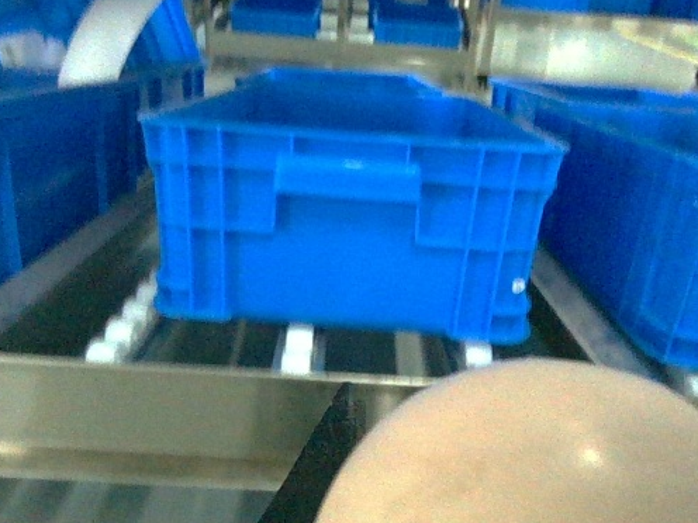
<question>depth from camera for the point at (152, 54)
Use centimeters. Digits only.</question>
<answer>86.5</answer>
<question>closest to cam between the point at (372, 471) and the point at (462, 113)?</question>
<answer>point at (372, 471)</answer>
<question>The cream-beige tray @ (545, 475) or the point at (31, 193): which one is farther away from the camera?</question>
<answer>point at (31, 193)</answer>
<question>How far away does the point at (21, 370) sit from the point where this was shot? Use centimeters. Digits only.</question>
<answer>38.3</answer>
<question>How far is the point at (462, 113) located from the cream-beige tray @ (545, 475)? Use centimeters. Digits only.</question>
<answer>70.3</answer>
